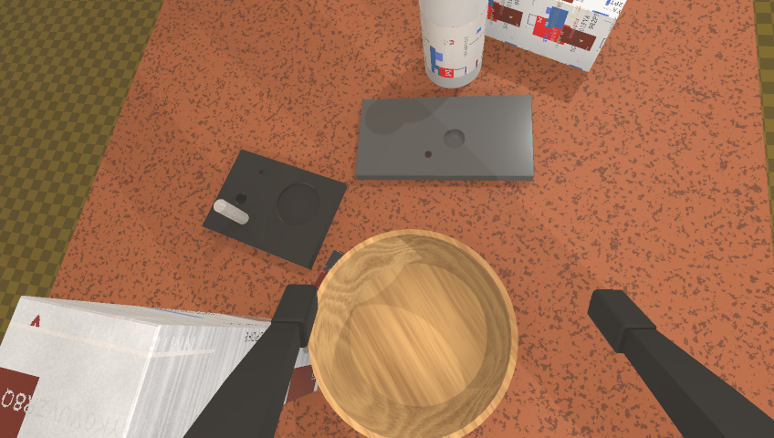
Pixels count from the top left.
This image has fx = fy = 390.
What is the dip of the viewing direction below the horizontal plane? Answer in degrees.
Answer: 71°
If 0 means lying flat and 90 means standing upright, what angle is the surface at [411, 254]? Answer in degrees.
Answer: 78°
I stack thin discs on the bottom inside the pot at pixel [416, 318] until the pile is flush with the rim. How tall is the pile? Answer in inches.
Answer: 2 inches
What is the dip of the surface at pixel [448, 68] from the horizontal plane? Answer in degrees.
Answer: 90°
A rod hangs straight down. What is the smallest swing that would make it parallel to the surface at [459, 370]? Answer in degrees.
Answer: 90°
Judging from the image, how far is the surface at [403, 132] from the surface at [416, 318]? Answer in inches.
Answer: 6 inches
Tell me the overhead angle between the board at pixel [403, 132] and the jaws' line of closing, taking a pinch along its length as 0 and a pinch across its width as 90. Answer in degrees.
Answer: 3°
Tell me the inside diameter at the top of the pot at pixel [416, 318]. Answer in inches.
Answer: 5 inches
